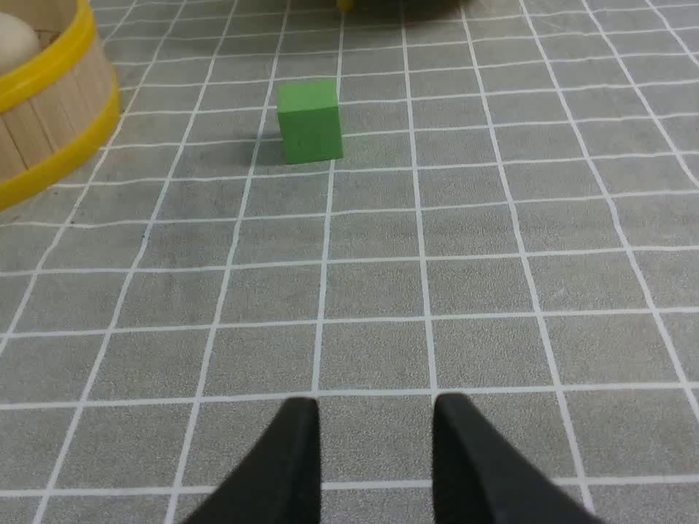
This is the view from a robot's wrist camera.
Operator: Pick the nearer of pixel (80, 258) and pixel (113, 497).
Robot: Pixel (113, 497)
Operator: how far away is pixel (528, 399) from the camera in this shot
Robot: 26.2 centimetres
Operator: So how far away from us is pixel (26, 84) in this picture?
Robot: 37.0 centimetres
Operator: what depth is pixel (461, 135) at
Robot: 40.8 centimetres
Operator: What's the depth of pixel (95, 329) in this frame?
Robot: 31.1 centimetres
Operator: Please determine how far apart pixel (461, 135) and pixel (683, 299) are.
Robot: 16.8 centimetres
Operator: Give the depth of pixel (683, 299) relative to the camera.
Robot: 29.4 centimetres
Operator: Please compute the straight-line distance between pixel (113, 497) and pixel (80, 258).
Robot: 14.8 centimetres
